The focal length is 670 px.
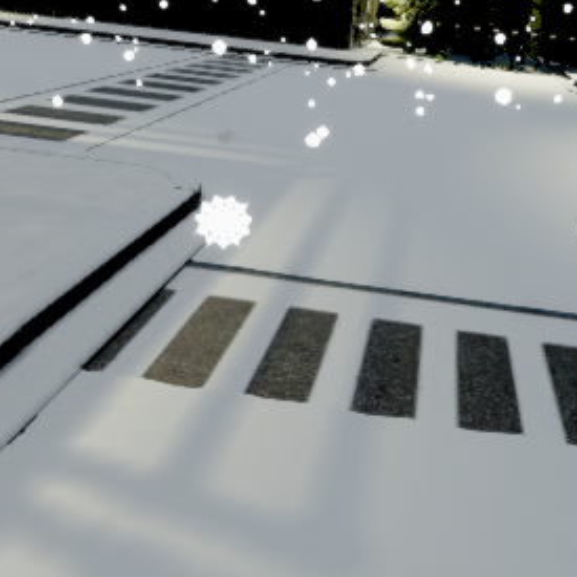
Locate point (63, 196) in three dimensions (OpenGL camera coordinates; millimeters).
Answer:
(-2225, 955, -7090)

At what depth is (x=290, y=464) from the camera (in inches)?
151

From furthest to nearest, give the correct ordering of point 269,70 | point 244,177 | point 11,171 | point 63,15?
point 63,15 > point 269,70 > point 244,177 > point 11,171

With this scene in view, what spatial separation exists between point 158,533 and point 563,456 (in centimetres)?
235

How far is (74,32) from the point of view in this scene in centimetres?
2402

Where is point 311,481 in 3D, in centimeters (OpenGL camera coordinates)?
(14, -104, -369)

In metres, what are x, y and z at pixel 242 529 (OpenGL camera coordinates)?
(-0.21, -1.17, -3.38)

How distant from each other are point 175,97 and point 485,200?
8.12 metres

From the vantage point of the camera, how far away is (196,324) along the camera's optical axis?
536 cm

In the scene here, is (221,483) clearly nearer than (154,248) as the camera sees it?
Yes

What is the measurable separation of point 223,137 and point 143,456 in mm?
8234

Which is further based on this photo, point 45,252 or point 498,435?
point 45,252

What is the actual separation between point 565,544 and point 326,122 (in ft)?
35.8

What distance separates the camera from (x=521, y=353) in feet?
16.9

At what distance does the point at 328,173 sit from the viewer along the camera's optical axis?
381 inches

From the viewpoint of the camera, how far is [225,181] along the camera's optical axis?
352 inches

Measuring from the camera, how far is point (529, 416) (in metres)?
4.37

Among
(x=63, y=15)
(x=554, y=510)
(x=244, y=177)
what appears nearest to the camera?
(x=554, y=510)

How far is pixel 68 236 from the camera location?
20.1 feet

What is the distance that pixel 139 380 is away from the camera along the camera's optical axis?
4539 millimetres

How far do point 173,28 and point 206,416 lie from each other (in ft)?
84.6

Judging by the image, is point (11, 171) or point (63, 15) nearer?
point (11, 171)

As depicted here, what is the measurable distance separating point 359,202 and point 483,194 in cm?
201
